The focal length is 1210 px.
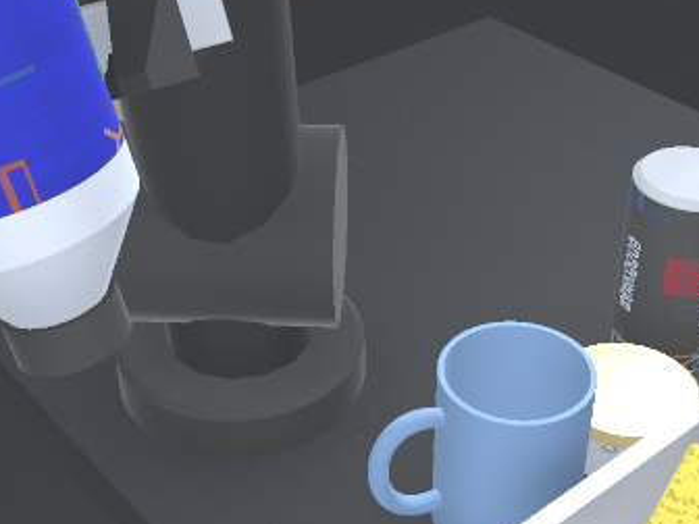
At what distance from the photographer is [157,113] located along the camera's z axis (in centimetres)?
53.2

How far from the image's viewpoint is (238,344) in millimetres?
647

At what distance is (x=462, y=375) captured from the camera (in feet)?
1.98

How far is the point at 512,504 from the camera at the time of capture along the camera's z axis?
22.31 inches

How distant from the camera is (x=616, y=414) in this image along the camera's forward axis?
63.2 centimetres

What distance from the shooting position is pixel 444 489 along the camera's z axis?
1.934ft

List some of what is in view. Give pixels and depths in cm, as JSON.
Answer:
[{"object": "can", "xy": [681, 252], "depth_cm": 65.8}]

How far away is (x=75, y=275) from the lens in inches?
11.10
